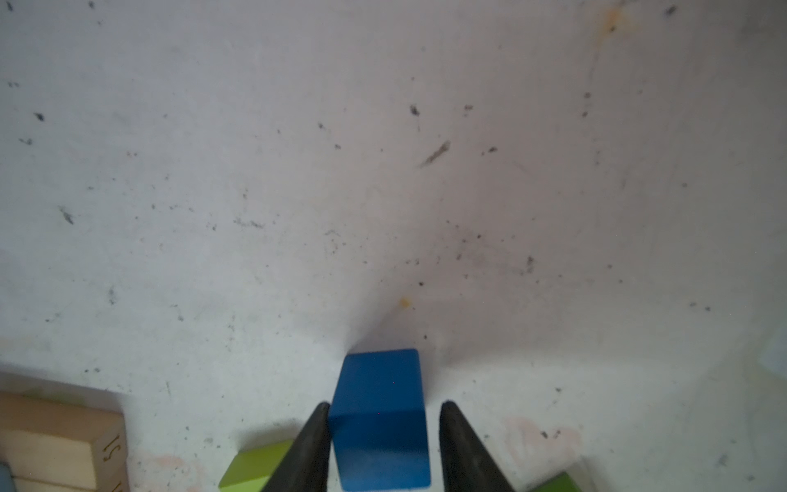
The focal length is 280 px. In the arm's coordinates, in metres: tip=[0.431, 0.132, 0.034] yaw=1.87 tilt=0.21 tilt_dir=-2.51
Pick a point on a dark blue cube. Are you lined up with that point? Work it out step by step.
Dark blue cube: at (379, 409)
Going straight down, the gripper lands at: (382, 419)
Gap right in the picture ≈ 0.000 m
Gap up in the picture ≈ 0.013 m
Picture right, in the arm's axes = (cos(yaw), sin(yaw)) = (cos(1.87), sin(1.87)) = (-0.295, 0.956)
Picture up, in the arm's axes = (-sin(yaw), cos(yaw)) = (-0.956, -0.295)
Move = gap right × picture right + gap up × picture up = 0.000 × (-0.295, 0.956) + 0.013 × (-0.956, -0.295) = (-0.012, -0.004) m
Target = tip + move = (0.431, 0.132) + (-0.012, -0.004) = (0.419, 0.128) m
Length of the move = √((-0.012)² + (-0.004)²) = 0.013 m
Lined up (within 0.02 m)? 0.013 < 0.02, so yes
